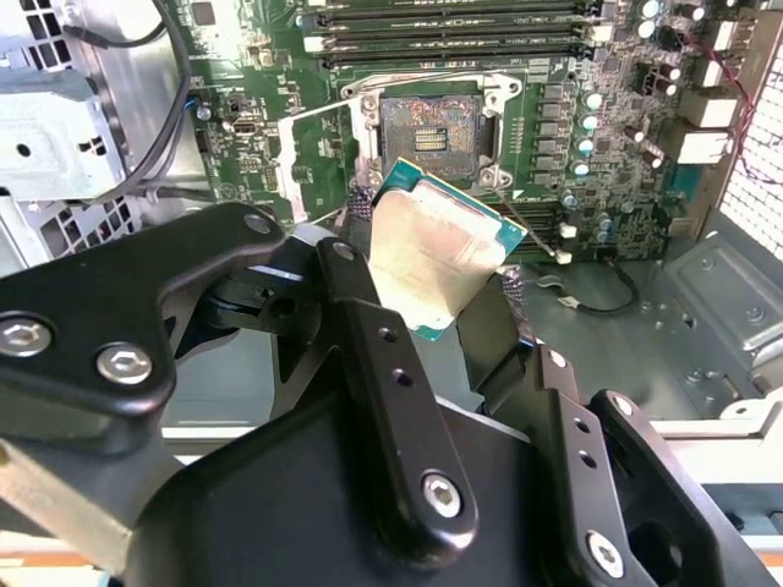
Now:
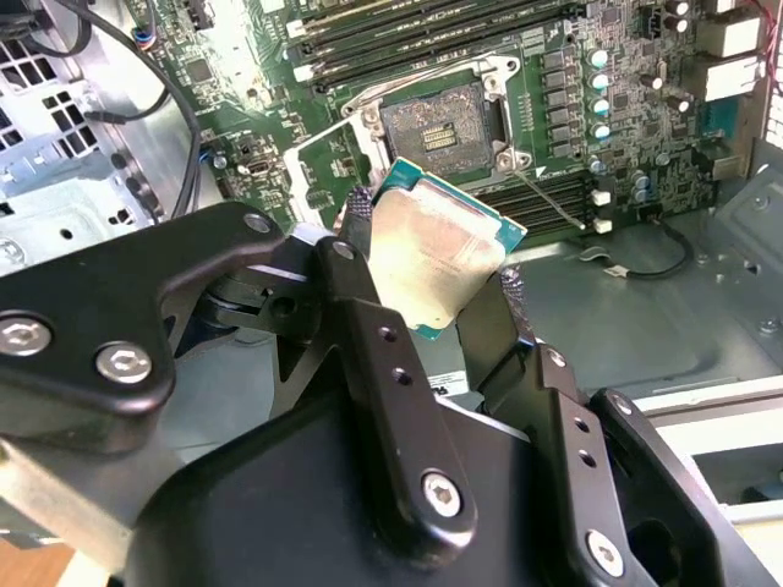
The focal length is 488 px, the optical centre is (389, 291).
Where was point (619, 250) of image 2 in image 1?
[573, 282]
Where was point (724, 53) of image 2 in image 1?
[702, 123]
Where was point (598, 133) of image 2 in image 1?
[577, 170]
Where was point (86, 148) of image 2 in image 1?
[58, 64]
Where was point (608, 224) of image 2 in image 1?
[568, 256]
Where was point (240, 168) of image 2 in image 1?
[225, 124]
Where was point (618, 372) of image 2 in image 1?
hidden
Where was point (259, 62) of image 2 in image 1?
[269, 22]
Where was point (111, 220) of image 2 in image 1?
[81, 147]
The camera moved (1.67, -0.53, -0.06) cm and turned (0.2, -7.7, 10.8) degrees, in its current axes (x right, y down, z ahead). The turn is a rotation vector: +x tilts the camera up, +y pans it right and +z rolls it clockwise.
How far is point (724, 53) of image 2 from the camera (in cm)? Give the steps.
In image 1: (702, 123)
Lens distortion: small
With the camera's turn undone = (702, 123) rotated by (-0.2, 7.7, -10.8) degrees = (760, 41)
Parallax in x = 760 - 724 = 36 px
Pixels from centre = 760 - 389 = 371 px
Depth = (focal length * move right - pixels from centre * move ahead) / parallax = (488 * 1.67 - 371 * (-0.06)) / 36 = (814.96 - (-22.26)) / 36 = 837.22 / 36 = 23.3 cm
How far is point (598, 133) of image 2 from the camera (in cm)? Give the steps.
In image 1: (577, 170)
Lens distortion: small
With the camera's turn undone = (577, 170) rotated by (-0.2, 7.7, -10.8) degrees = (628, 123)
Parallax in x = 628 - 598 = 30 px
Pixels from centre = 628 - 389 = 239 px
Depth = (focal length * move right - pixels from centre * move ahead) / parallax = (488 * 1.67 - 239 * (-0.06)) / 30 = (814.96 - (-14.34)) / 30 = 829.3 / 30 = 27.6 cm
